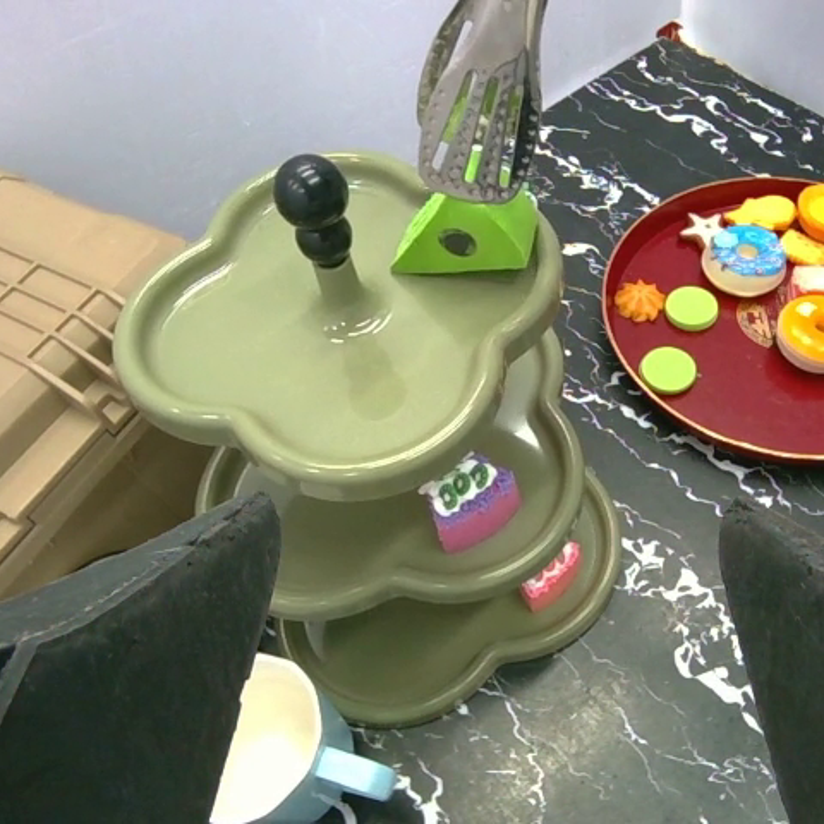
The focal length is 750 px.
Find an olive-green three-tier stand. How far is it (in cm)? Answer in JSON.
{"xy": [347, 369], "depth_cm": 32.6}
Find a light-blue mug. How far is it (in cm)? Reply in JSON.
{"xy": [292, 768], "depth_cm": 36.7}
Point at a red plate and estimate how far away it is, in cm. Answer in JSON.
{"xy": [776, 412], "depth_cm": 57.8}
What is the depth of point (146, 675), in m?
0.095
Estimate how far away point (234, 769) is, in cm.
37.3
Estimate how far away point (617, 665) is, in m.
0.488
